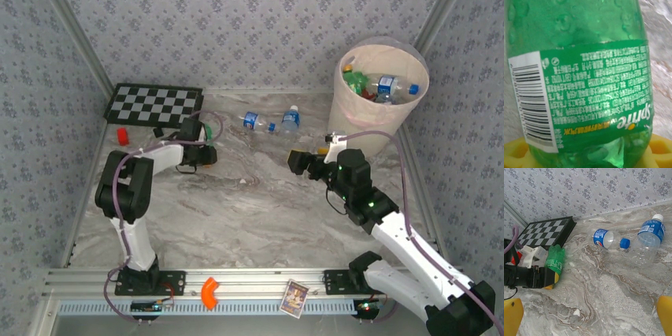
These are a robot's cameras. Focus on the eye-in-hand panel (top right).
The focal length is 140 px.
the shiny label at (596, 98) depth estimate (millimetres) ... 50
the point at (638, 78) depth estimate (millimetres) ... 56
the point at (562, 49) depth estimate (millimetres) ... 48
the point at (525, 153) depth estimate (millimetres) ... 64
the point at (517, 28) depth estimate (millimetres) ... 55
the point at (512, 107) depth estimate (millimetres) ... 92
